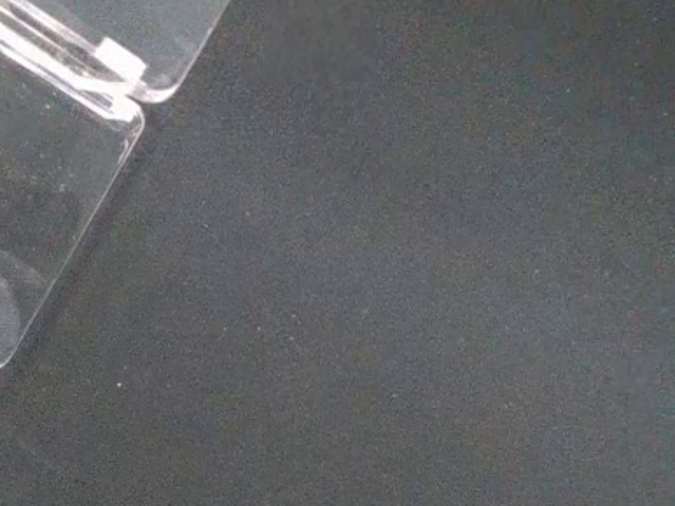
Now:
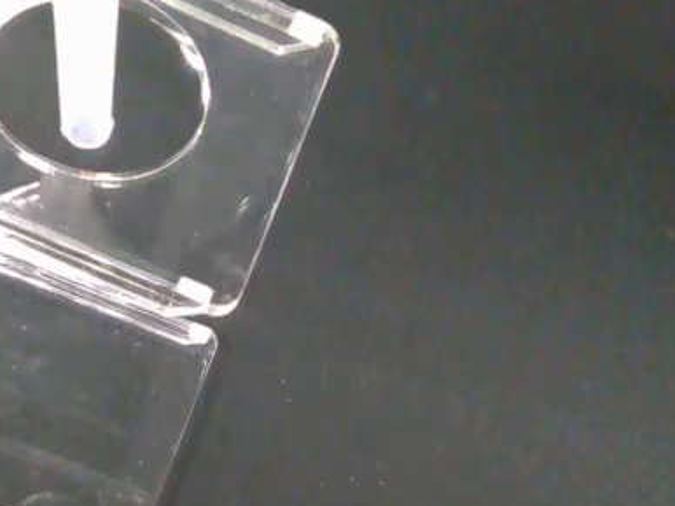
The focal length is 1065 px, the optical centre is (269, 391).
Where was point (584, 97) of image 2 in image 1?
out of view
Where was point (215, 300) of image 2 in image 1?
[147, 78]
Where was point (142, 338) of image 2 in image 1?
[55, 100]
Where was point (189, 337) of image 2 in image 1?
[112, 110]
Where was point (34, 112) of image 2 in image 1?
out of view
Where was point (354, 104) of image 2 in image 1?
out of view
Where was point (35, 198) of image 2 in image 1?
out of view
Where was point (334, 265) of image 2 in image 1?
[296, 55]
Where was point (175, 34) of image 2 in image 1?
out of view
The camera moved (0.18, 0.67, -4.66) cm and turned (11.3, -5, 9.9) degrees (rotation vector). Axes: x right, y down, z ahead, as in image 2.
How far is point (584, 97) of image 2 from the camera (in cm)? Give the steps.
Match in image 1: out of view, so can't triangulate
Depth: about 48.2 cm
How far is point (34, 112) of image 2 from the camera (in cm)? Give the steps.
Match in image 1: out of view, so can't triangulate
Depth: about 21.6 cm
